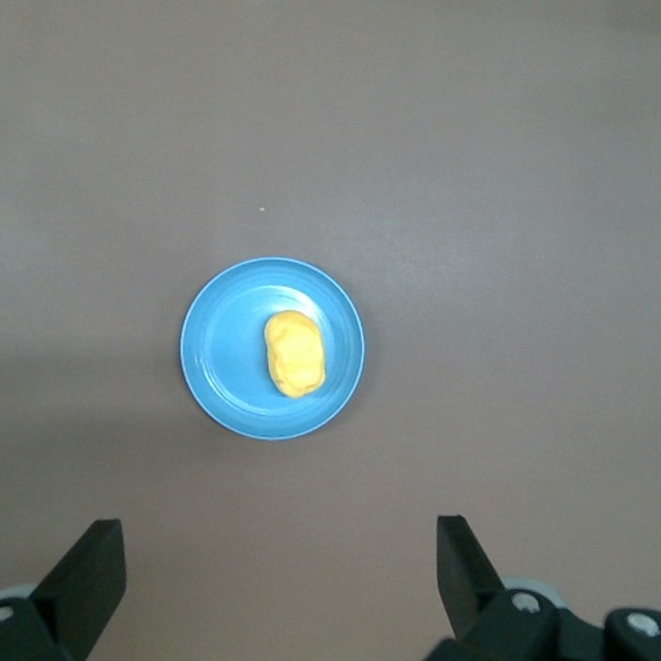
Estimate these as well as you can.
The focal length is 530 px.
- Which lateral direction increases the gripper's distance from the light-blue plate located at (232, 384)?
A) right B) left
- A)
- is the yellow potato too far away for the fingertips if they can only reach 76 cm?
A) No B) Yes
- A)
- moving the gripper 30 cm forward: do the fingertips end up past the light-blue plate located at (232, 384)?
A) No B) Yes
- A)
